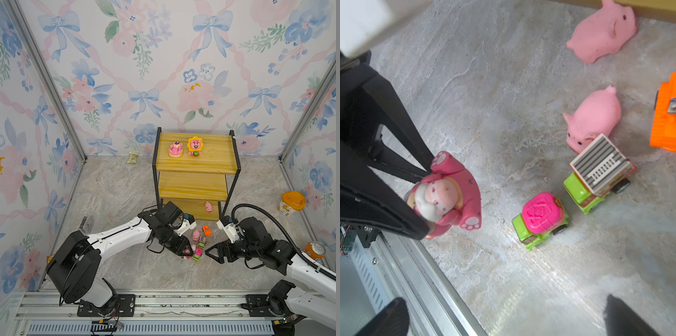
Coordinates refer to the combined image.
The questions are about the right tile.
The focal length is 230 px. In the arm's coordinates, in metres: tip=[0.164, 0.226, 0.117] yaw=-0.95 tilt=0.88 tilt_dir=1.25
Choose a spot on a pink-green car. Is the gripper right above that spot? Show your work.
Pink-green car: at (542, 220)
Going straight down, the gripper lands at: (582, 272)
Gap right in the image ≈ -0.017 m
Gap up in the image ≈ 0.038 m
Image right, in the arm's axes = (cos(yaw), sin(yaw)) = (cos(-0.95), sin(-0.95)) = (0.582, -0.813)
Image up, in the arm's axes = (-sin(yaw), cos(yaw)) = (0.813, 0.582)
Move = gap right × image right + gap up × image up = -0.017 × (0.582, -0.813) + 0.038 × (0.813, 0.582) = (0.021, 0.036) m
New position = tip + move = (0.164, 0.226) + (0.021, 0.036) = (0.185, 0.262) m
Distance to move = √(0.021² + 0.036²) = 0.042 m
Lined up (within 0.02 m)? 0.042 ≥ 0.02, so no
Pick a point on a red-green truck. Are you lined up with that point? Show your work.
Red-green truck: at (599, 174)
Going straight down, the gripper lands at: (582, 272)
Gap right in the image ≈ 0.027 m
Gap up in the image ≈ 0.063 m
Image right, in the arm's axes = (cos(yaw), sin(yaw)) = (cos(-0.95), sin(-0.95)) = (0.582, -0.813)
Image up, in the arm's axes = (-sin(yaw), cos(yaw)) = (0.813, 0.582)
Move = gap right × image right + gap up × image up = 0.027 × (0.582, -0.813) + 0.063 × (0.813, 0.582) = (0.067, 0.015) m
New position = tip + move = (0.164, 0.226) + (0.067, 0.015) = (0.231, 0.241) m
Distance to move = √(0.067² + 0.015²) = 0.069 m
Lined up (within 0.02 m)? 0.069 ≥ 0.02, so no
